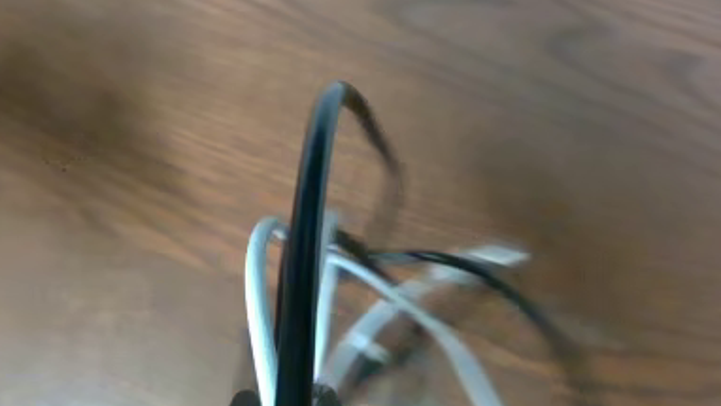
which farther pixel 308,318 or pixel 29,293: pixel 29,293
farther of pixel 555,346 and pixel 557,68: pixel 557,68
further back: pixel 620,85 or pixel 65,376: pixel 620,85
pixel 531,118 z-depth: 49 cm
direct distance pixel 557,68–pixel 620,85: 5 cm
